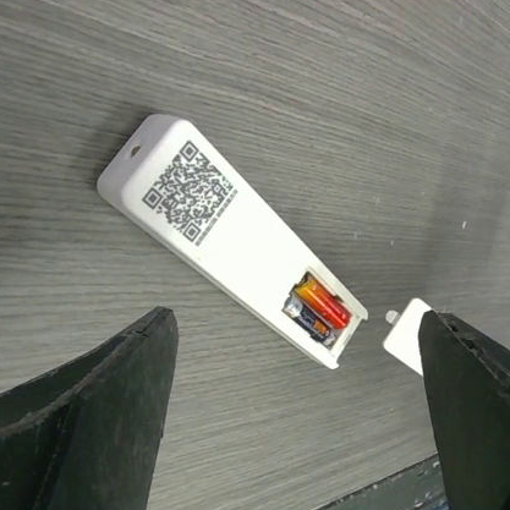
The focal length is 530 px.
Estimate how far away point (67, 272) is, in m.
0.176
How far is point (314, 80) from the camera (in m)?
0.231
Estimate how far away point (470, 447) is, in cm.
10.3
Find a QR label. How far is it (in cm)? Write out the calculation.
Pixel: (192, 192)
Edge pixels: (169, 223), (213, 166)
Size in the image = sqrt((213 - 169)**2 + (223 - 166)**2) = 72 px
Actual size ~ 2.4 cm
Depth = focal length * actual size / size in the image = 530 * 2.4 / 72 = 17.7 cm
